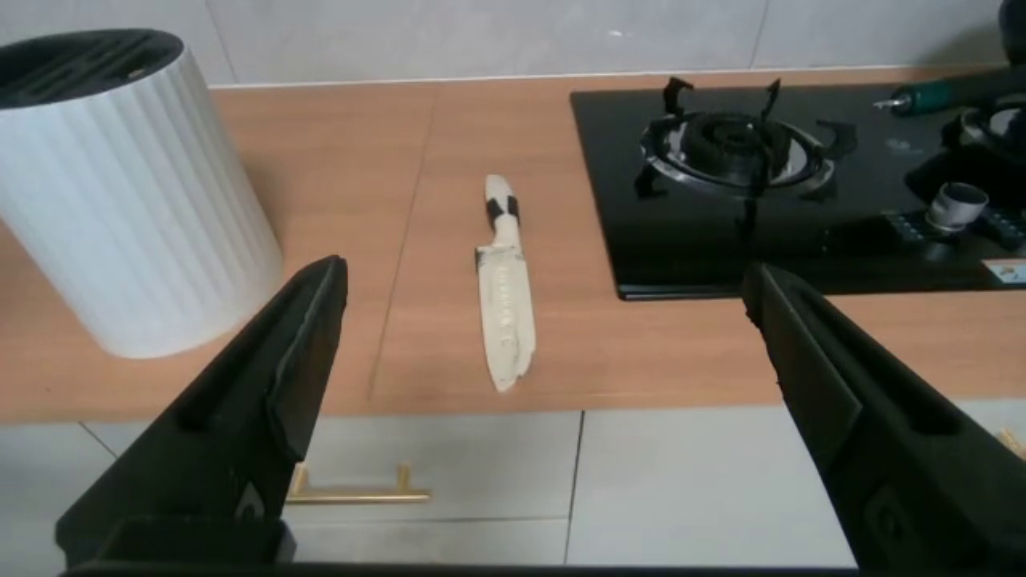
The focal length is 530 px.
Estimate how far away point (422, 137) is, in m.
0.643
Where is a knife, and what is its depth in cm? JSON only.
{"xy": [507, 311], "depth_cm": 42.1}
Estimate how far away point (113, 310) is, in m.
0.381
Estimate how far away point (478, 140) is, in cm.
63.3
